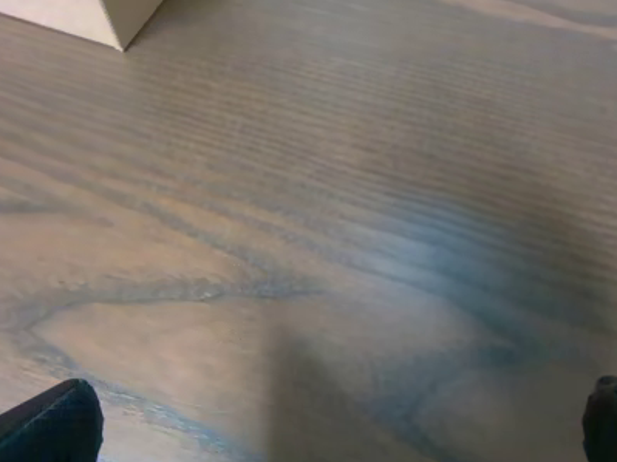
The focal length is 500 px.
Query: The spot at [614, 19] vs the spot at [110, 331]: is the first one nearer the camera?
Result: no
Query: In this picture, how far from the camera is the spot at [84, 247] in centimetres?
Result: 20.4cm
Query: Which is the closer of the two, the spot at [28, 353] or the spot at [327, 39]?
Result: the spot at [28, 353]
